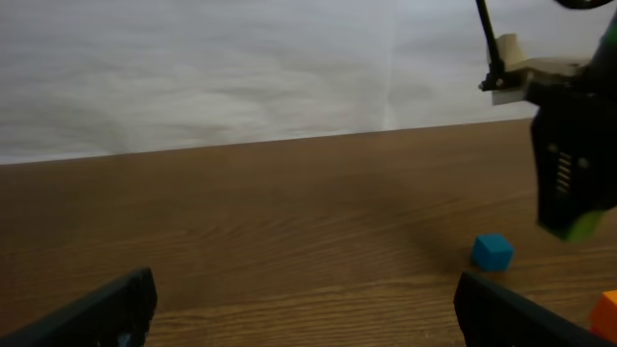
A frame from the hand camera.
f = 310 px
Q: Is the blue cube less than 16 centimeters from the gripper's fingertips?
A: No.
